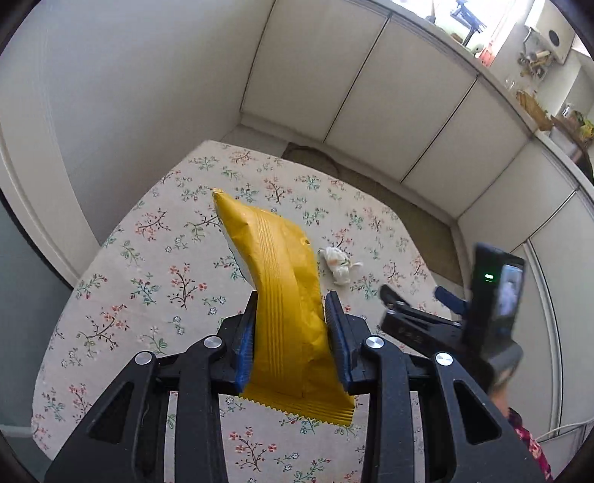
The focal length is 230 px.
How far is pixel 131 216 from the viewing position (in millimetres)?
280

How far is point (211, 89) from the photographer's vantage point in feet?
1.877

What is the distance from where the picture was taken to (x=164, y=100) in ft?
1.312

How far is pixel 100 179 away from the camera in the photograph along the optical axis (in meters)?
0.319

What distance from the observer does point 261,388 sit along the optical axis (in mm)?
90

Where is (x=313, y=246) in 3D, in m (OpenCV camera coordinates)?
(0.025, 0.007, 0.358)

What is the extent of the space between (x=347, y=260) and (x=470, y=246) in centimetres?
92.0

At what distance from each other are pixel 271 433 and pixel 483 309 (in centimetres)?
24.3

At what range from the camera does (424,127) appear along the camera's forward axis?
2.483 feet

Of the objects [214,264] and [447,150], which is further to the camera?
[447,150]

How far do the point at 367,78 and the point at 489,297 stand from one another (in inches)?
33.65

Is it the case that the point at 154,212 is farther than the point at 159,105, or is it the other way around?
the point at 159,105

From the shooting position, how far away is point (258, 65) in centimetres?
72.3

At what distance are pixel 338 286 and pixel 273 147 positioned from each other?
779 mm

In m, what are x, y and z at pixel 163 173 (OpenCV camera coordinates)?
(-0.376, -0.190, 0.563)

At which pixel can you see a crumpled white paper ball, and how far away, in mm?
(339,265), 332 mm

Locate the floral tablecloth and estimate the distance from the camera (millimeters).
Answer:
(143, 266), 250 millimeters

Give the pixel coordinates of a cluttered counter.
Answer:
(531, 108)

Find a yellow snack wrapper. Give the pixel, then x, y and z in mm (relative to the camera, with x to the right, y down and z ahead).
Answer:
(284, 292), at (-5, 21, 94)

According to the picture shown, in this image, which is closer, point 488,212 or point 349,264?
point 349,264

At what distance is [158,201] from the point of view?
31.0cm
